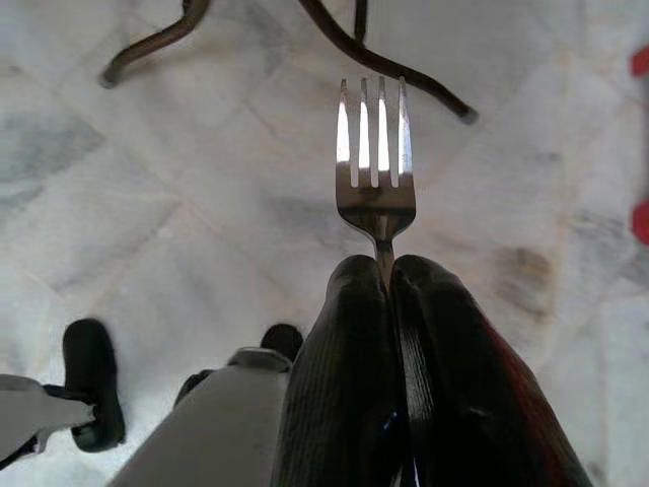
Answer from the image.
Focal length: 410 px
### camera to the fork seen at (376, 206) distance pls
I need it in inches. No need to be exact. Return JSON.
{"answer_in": 5}

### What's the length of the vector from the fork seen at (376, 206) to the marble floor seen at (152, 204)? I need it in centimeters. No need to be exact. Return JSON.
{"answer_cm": 64}

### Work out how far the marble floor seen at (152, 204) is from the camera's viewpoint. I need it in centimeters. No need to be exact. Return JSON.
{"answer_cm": 68}

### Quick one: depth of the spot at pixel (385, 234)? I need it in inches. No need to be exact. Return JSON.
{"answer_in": 4}

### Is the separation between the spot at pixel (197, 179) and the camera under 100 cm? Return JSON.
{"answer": true}

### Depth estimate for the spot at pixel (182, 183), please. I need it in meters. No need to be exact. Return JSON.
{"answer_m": 0.68}

